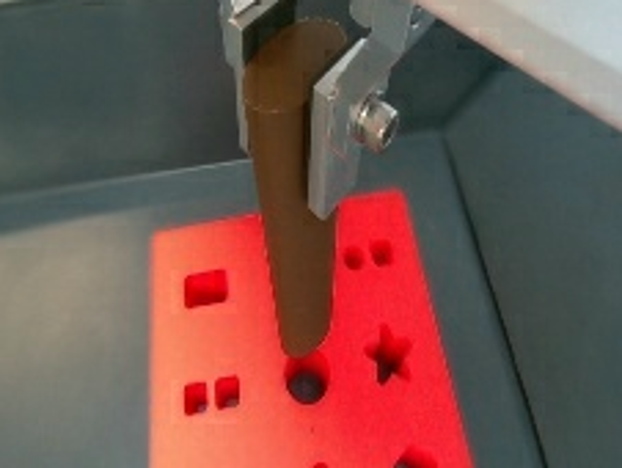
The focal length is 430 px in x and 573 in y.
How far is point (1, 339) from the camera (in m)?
0.404
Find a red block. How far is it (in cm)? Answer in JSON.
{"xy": [345, 466], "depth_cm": 30.7}
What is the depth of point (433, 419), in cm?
31.7
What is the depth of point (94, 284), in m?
0.424
